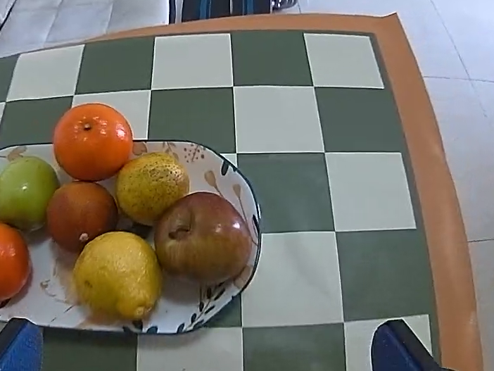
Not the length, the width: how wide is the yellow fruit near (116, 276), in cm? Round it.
6 cm
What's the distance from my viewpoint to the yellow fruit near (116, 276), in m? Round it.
0.27 m
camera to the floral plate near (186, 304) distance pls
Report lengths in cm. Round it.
31 cm
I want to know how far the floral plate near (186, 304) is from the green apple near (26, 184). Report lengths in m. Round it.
0.15 m
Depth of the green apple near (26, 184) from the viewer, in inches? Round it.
12 in
